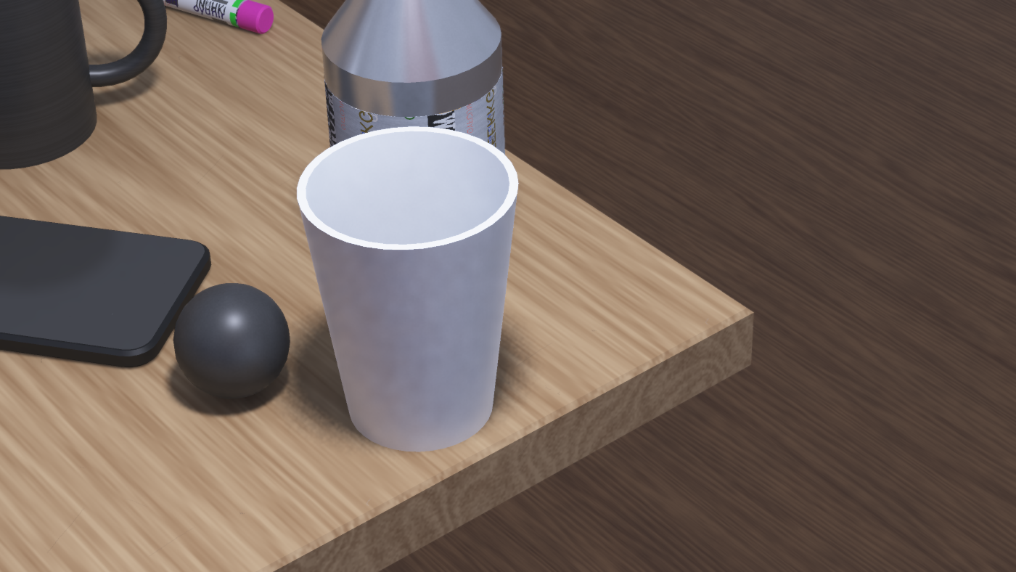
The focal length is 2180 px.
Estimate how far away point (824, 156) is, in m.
2.458
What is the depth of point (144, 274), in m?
0.864
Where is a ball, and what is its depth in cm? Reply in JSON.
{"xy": [231, 340], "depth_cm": 78.5}
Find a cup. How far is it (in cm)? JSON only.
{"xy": [413, 295], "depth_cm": 73.3}
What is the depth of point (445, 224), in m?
0.794
